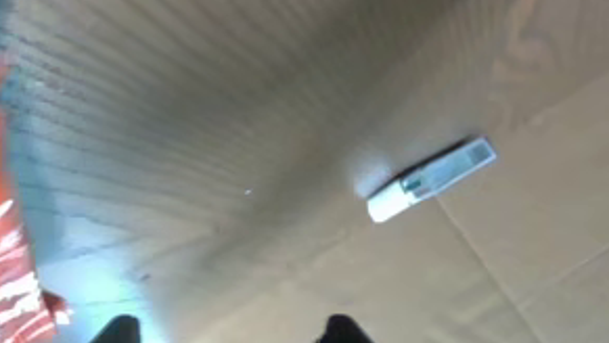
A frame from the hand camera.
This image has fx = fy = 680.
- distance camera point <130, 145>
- about 19.2 cm
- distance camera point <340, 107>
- about 29.1 cm
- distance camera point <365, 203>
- about 67.8 cm
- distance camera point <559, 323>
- about 86.9 cm
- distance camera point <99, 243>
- about 26.6 cm
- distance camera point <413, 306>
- about 89.4 cm
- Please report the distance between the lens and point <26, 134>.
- about 15.0 cm
